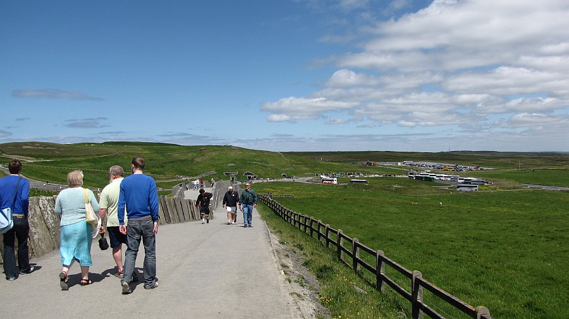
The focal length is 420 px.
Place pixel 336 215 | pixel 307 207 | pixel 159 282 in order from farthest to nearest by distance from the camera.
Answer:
pixel 307 207 → pixel 336 215 → pixel 159 282

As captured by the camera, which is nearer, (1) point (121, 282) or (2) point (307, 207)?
(1) point (121, 282)

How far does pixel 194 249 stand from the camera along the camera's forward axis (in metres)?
13.2

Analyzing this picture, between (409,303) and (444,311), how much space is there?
99 cm

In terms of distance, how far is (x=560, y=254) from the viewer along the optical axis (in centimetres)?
1894

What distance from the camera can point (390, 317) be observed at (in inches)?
323

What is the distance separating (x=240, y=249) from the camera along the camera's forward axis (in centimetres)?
1351

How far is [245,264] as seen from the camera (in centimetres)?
1102

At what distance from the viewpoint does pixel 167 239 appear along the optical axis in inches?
609

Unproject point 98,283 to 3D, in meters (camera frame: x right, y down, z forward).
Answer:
(-3.81, 2.55, 8.59)

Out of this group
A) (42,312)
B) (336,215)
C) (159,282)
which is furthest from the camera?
(336,215)

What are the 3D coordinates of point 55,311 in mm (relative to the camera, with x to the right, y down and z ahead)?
(-3751, 2494, 6875)

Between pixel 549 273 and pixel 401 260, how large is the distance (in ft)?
17.0

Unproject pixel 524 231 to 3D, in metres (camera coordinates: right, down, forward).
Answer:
(15.53, 4.67, 27.19)

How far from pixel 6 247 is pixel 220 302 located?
183 inches

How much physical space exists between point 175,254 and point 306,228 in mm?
10209

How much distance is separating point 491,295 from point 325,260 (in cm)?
495

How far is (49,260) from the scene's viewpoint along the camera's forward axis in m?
10.8

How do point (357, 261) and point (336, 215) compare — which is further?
point (336, 215)

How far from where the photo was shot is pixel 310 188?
79.8 m

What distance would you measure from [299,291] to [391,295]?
3111mm

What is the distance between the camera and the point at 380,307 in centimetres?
886

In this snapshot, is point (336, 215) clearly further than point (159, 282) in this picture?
Yes
